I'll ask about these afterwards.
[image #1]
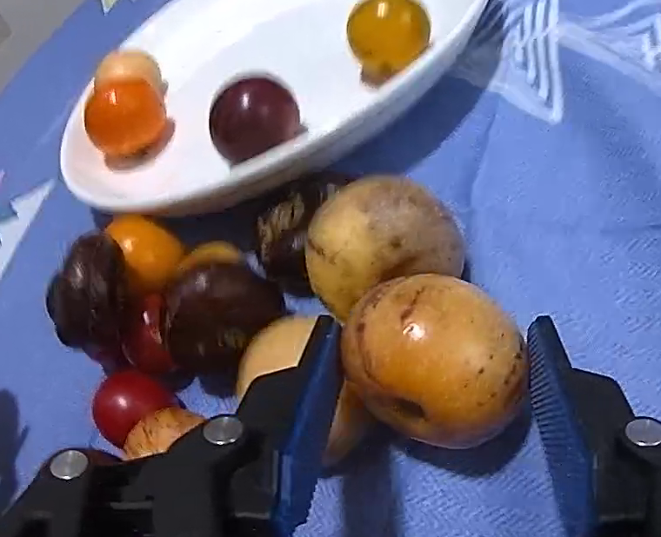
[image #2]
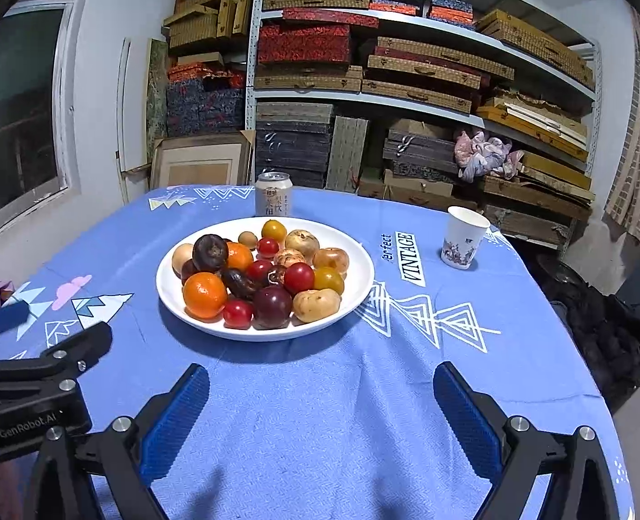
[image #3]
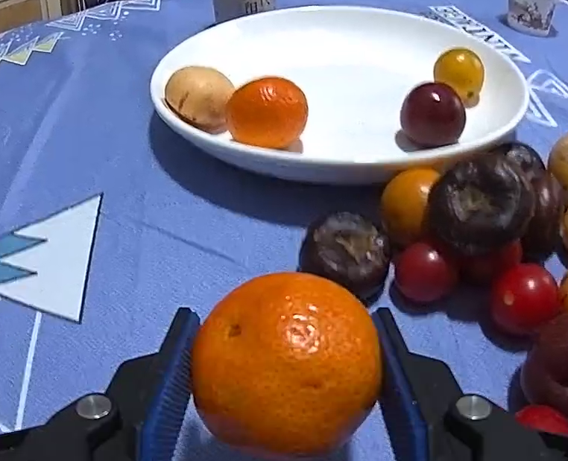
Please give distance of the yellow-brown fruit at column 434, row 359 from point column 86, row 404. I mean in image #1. ~16.4cm
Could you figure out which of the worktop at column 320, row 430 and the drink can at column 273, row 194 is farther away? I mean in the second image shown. The drink can
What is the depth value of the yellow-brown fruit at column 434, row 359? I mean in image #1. ~11.0cm
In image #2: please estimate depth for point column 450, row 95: ~105.4cm
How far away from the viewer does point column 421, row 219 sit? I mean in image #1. ~14.0cm
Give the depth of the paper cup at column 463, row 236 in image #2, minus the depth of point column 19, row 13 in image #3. -68.0cm
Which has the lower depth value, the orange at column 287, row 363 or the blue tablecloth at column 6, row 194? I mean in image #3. The orange
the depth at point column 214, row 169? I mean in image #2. ~134.7cm
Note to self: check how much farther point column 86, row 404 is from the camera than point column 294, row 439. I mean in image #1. ~12.0cm
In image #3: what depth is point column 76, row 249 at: ~22.4cm
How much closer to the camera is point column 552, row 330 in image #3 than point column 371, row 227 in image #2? 37.4cm
